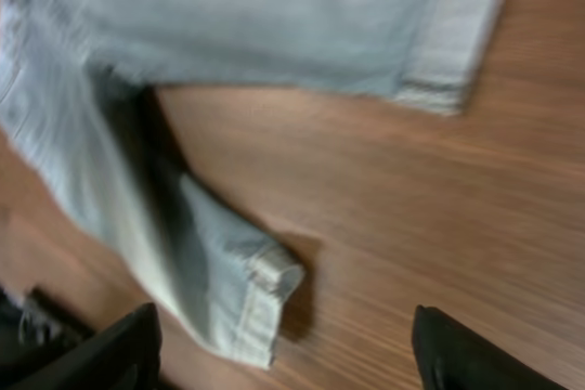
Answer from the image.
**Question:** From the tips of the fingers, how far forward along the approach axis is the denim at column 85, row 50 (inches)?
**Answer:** 13.0in

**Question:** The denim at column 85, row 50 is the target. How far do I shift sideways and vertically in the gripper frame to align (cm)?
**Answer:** 22.7cm to the left, 5.6cm up

